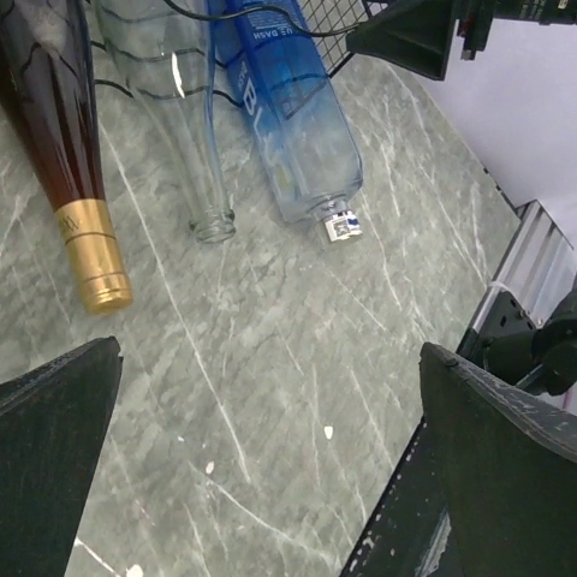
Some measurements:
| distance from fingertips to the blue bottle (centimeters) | 30.8 |
